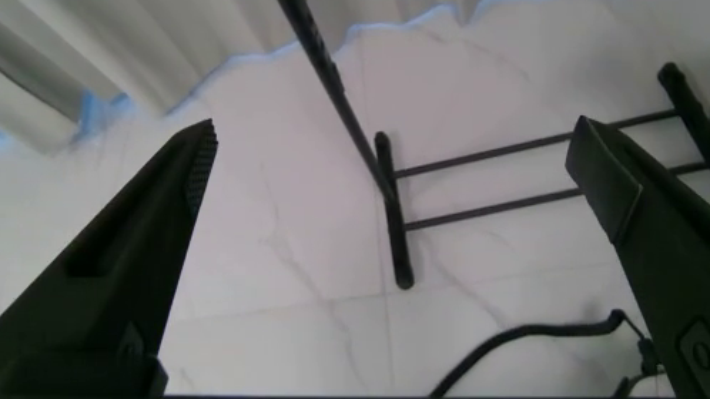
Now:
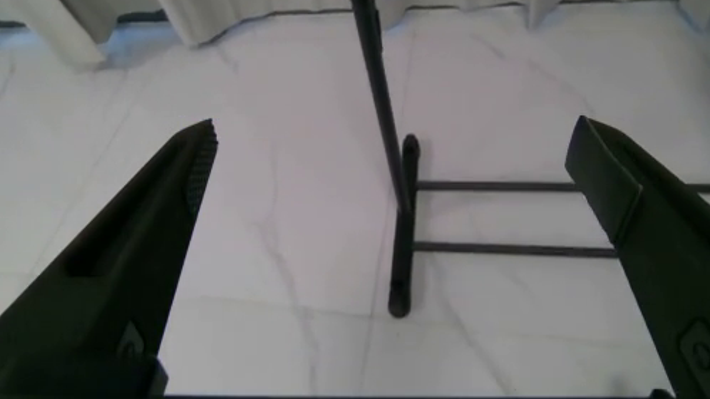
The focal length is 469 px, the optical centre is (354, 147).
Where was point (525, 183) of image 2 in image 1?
[483, 151]
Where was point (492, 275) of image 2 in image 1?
[472, 236]
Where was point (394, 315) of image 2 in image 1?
[402, 288]
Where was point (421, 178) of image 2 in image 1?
[397, 168]
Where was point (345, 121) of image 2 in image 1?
[319, 131]
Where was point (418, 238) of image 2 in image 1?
[407, 220]
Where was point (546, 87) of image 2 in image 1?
[483, 62]
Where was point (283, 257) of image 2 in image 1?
[298, 263]
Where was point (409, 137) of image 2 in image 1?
[379, 134]
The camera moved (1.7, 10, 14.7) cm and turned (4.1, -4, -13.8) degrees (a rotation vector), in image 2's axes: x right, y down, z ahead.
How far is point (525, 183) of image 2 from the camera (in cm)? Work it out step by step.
Match in image 1: (483, 151)
Lens distortion: small
Without the rotation = (483, 151) rotated by (-4.1, 4, 13.8) degrees = (511, 220)
Parallax in y = 220 − 183 = 37 px
Pixels from centre = 220 − 147 = 73 px
Depth = (focal length × move down − pixels from centre × move ahead) ÷ parallax = (469 × 10 − 73 × 14.7) ÷ 37 = (4690 − 1073.1) ÷ 37 = 3616.9 ÷ 37 = 97.8 cm
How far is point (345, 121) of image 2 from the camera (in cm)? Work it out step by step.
Match in image 1: (319, 131)
Lens distortion: small
Without the rotation = (319, 131) rotated by (-4.1, 4, 13.8) degrees = (352, 160)
Parallax in y = 160 − 121 = 39 px
Pixels from centre = 160 − 147 = 13 px
Depth = (focal length × move down − pixels from centre × move ahead) ÷ parallax = (469 × 10 − 13 × 14.7) ÷ 39 = (4690 − 191.1) ÷ 39 = 4498.9 ÷ 39 = 115.4 cm
